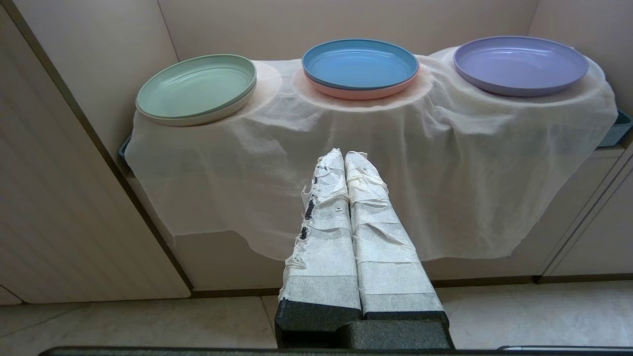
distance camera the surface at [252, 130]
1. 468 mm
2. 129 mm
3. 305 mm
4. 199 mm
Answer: 1. 468 mm
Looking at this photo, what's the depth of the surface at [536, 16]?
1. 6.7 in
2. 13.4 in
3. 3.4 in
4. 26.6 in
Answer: 4. 26.6 in
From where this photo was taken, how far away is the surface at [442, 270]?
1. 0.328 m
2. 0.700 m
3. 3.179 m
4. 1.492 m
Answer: 2. 0.700 m
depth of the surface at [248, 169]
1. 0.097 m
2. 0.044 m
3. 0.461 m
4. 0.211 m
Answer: 3. 0.461 m
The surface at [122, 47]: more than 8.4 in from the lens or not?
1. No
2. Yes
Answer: 2. Yes
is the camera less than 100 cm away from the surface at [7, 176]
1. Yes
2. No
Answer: 1. Yes
